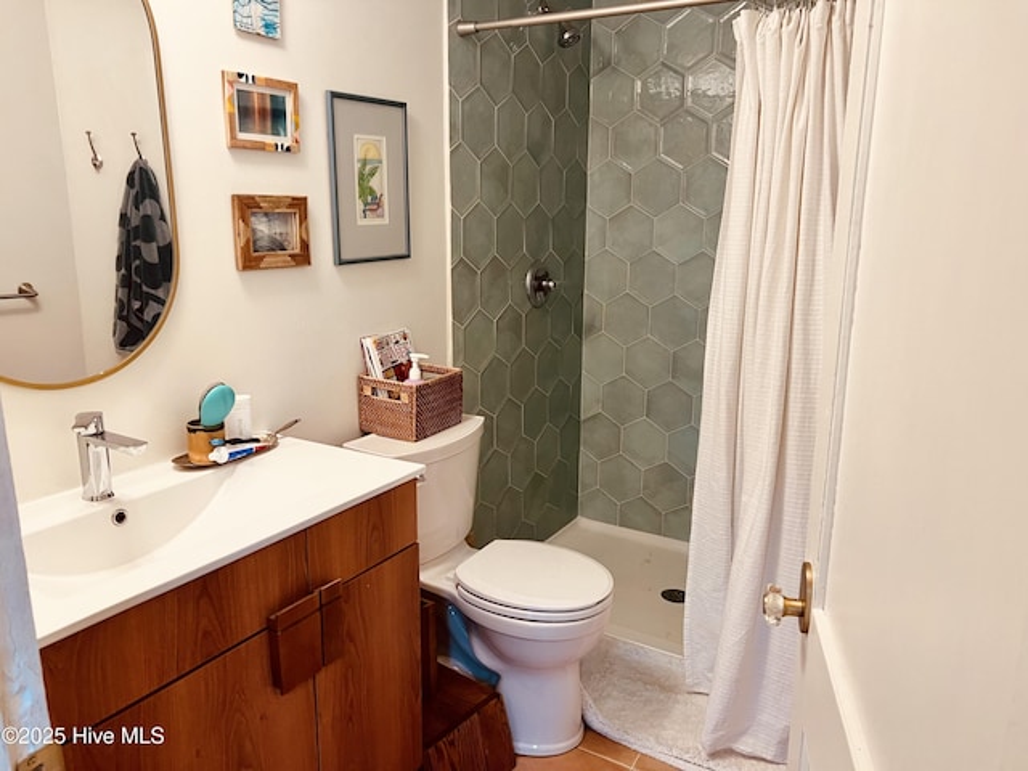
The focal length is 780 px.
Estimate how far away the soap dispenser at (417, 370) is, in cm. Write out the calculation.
Edge pixels: (420, 352), (416, 383)
Real size: about 8.7 cm
Size in pixels = sqrt((420 - 416)^2 + (383 - 352)^2) = 31 px
Depth = focal length * real size / size in pixels = 780 * 8.7 / 31 = 218.9 cm
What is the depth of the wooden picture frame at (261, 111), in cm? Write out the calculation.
Edge pixels: (260, 76), (260, 150)
Real size: about 17.1 cm
Size in pixels = 150 - 76 = 74 px
Depth = focal length * real size / size in pixels = 780 * 17.1 / 74 = 180.2 cm
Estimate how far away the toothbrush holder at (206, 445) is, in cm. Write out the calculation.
Edge pixels: (198, 420), (198, 465)
Real size: about 9.7 cm
Size in pixels = 465 - 420 = 45 px
Depth = focal length * real size / size in pixels = 780 * 9.7 / 45 = 168.1 cm
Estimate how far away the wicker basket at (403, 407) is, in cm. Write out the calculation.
Edge pixels: (357, 402), (463, 402)
Real size: about 28.8 cm
Size in pixels = 463 - 357 = 106 px
Depth = focal length * real size / size in pixels = 780 * 28.8 / 106 = 211.9 cm
